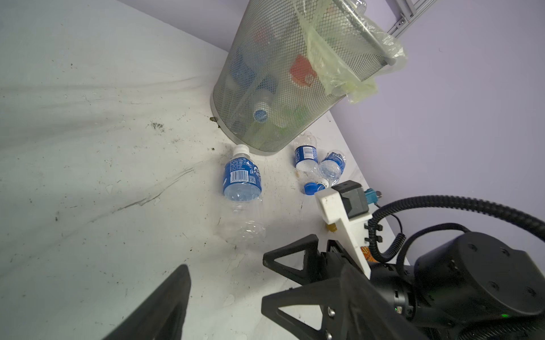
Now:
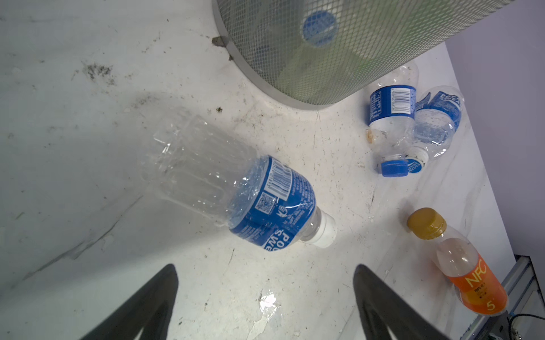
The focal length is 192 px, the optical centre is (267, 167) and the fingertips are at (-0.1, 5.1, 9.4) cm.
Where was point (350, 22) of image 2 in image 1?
[272, 114]
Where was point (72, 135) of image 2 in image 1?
[144, 150]
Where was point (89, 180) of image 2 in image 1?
[150, 171]
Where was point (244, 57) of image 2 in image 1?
[226, 126]
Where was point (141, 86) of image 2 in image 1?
[176, 134]
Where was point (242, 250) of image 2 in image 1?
[225, 219]
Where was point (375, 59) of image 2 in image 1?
[285, 128]
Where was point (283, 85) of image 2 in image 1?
[246, 139]
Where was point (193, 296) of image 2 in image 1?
[198, 237]
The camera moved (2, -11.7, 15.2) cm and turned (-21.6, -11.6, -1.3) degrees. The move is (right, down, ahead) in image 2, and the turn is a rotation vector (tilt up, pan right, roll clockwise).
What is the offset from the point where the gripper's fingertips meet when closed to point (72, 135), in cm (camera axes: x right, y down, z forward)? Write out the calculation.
In image 1: (144, 150)
Lens distortion: small
With the camera's turn undone = (144, 150) rotated by (21.6, 11.6, 1.3) degrees = (185, 74)
Disparity in x = 185 - 72 = 113 px
Pixels from centre = 185 - 267 = -82 px
Depth = (focal length × move right - pixels from centre × move ahead) / disparity = (192 × 2 - (-82) × 15.2) / 113 = (384 - (-1246.4)) / 113 = 1630.4 / 113 = 14.4 cm
Right of the camera = (x - centre x) × depth / focal length = (72 - 267) × 14.4 / 192 = -14.6 cm
Down from the camera = (y - centre y) × depth / focal length = (135 - 167) × 14.4 / 192 = -2.4 cm
From the fingertips = (right, down, depth) - fingertips = (-14.6, -2.4, 14.4) - (-0.1, 5.1, 9.4) = (-14.5, -7.5, 5.0) cm
Would closing now pinch that exact spot? no
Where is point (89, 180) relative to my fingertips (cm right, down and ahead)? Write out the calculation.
In image 1: (150, 171)
Lens distortion: small
With the camera's turn undone = (150, 171) rotated by (21.6, 11.6, 1.3) degrees = (193, 96)
Disparity in x = 193 - 89 = 104 px
Pixels from centre = 193 - 267 = -74 px
Depth = (focal length × move right - pixels from centre × move ahead) / disparity = (192 × 2 - (-74) × 15.2) / 104 = (384 - (-1124.8)) / 104 = 1508.8 / 104 = 14.5 cm
Right of the camera = (x - centre x) × depth / focal length = (89 - 267) × 14.5 / 192 = -13.4 cm
Down from the camera = (y - centre y) × depth / focal length = (180 - 167) × 14.5 / 192 = 1.0 cm
From the fingertips = (right, down, depth) - fingertips = (-13.4, 1.0, 14.5) - (-0.1, 5.1, 9.4) = (-13.3, -4.1, 5.1) cm
Would closing now pinch that exact spot? no
